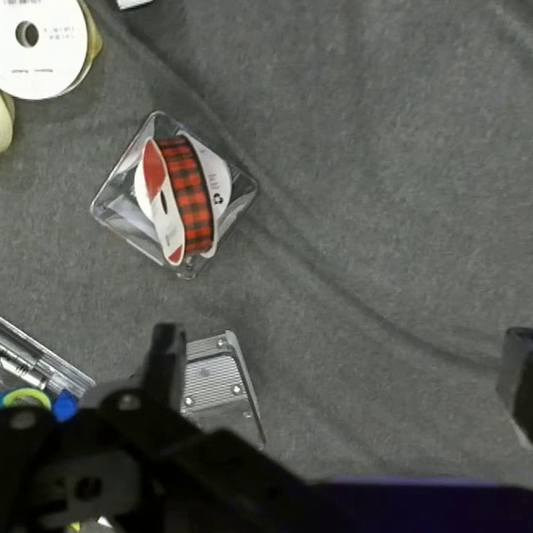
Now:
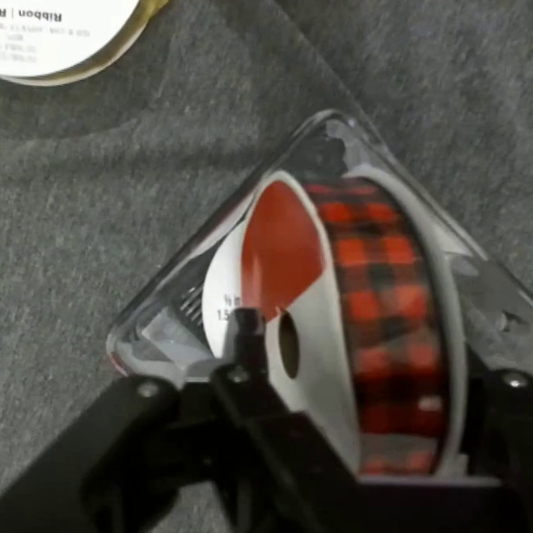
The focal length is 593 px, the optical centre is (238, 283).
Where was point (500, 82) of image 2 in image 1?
[260, 68]
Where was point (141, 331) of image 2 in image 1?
[107, 205]
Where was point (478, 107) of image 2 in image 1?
[252, 81]
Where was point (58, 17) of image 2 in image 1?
[51, 70]
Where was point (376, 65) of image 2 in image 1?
[202, 67]
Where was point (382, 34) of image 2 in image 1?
[201, 52]
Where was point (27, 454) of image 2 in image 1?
[73, 271]
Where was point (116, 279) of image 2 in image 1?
[99, 184]
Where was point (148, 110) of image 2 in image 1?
[100, 102]
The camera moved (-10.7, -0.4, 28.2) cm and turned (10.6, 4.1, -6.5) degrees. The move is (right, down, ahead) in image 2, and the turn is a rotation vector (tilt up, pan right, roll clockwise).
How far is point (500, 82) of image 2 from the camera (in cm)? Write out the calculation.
Match in image 1: (260, 68)
Lens distortion: small
Without the rotation = (260, 68) rotated by (-10.6, -4.1, 6.5) degrees = (234, 187)
Parallax in x = 234 − 500 = -266 px
Pixels from centre = 234 − 238 = -4 px
Depth = (focal length × move right − pixels from centre × move ahead) ÷ parallax = (593 × (-10.7) − (-4) × 28.2) ÷ (-266) = (-6345.1 − (-112.8)) ÷ (-266) = -6232.3 ÷ (-266) = 23.4 cm
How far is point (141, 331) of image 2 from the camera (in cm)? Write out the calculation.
Match in image 1: (107, 205)
Lens distortion: small
Without the rotation = (107, 205) rotated by (-10.6, -4.1, 6.5) degrees = (67, 298)
Parallax in x = 67 − 141 = -74 px
Pixels from centre = 67 − 238 = -171 px
Depth = (focal length × move right − pixels from centre × move ahead) ÷ parallax = (593 × (-10.7) − (-171) × 28.2) ÷ (-74) = (-6345.1 − (-4822.2)) ÷ (-74) = -1522.9 ÷ (-74) = 20.6 cm
